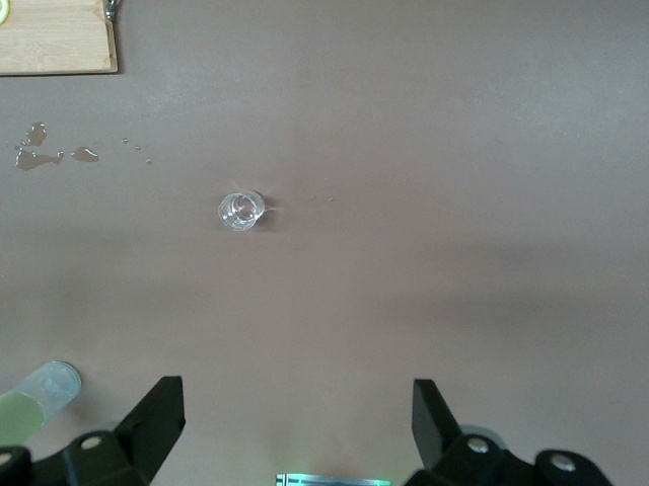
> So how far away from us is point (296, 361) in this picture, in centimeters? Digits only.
61.5
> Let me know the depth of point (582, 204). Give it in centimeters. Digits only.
53.8
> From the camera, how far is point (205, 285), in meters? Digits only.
0.590
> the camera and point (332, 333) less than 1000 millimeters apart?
Yes
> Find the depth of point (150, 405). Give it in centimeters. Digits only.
12.5
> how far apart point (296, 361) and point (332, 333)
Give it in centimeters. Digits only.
7.5
